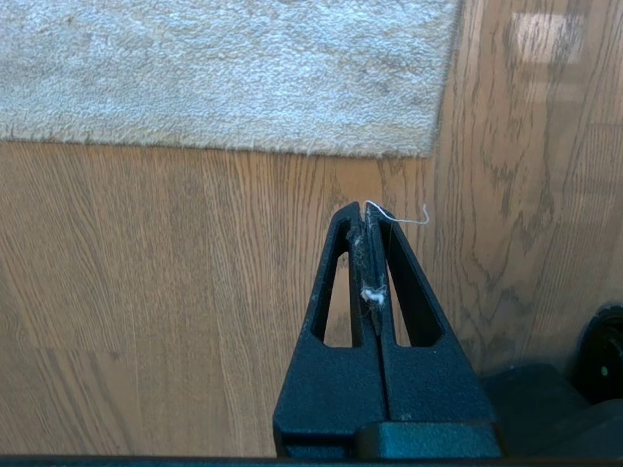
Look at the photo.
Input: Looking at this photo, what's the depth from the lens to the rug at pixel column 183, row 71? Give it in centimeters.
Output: It's 39.7 centimeters away.
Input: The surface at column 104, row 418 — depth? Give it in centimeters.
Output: I'd say 62.7 centimeters.
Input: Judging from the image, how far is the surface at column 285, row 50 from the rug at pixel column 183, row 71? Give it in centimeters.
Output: My estimate is 9.7 centimeters.
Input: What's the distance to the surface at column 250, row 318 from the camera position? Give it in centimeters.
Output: The surface at column 250, row 318 sits about 53.0 centimeters away.
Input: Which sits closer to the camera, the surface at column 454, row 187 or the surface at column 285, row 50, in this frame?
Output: That would be the surface at column 285, row 50.
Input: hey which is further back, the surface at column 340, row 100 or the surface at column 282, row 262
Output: The farther one is the surface at column 282, row 262.
